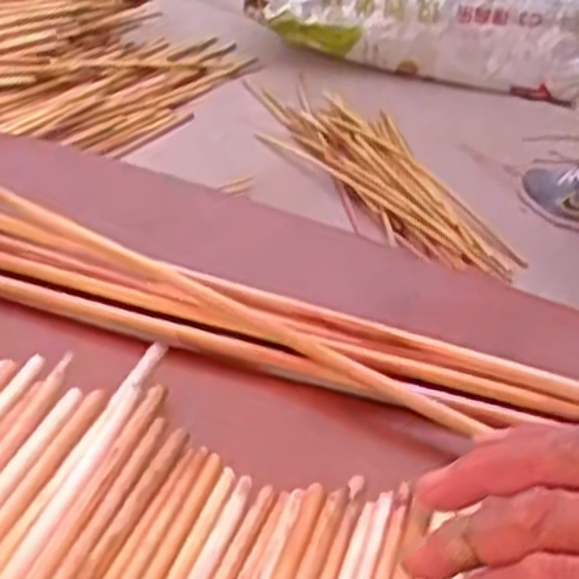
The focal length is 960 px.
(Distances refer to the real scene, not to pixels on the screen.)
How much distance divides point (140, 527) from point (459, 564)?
0.537 ft

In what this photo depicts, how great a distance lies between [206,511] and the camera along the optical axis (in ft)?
1.391

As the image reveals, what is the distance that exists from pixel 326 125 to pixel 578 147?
0.416 meters

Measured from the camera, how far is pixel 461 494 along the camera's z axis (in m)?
0.309

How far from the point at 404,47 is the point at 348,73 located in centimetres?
11.5

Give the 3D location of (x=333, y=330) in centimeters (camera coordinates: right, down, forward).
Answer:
(2.4, 2.3, 53.1)

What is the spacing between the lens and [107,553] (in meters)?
0.402

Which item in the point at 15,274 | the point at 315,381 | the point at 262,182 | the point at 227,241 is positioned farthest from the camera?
the point at 262,182

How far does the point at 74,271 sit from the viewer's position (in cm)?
58.0

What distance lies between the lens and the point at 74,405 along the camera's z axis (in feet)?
1.499

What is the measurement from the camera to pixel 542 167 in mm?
1500

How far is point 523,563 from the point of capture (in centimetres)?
27.9

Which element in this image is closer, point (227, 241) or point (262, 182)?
point (227, 241)

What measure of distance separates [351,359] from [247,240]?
0.160 meters

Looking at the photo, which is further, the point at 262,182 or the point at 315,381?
the point at 262,182

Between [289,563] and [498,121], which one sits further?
[498,121]

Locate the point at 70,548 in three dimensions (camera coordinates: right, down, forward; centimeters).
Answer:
(-9.0, 10.7, 40.0)

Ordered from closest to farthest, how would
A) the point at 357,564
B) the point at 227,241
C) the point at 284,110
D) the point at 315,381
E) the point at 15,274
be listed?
the point at 357,564 < the point at 315,381 < the point at 15,274 < the point at 227,241 < the point at 284,110

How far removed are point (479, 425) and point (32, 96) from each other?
1.229m

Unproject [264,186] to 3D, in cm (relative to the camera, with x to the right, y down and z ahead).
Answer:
(-3.8, -16.1, 152.0)

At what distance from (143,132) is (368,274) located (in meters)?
1.011

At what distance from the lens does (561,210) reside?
1.458 meters

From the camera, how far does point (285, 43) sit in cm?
190.6
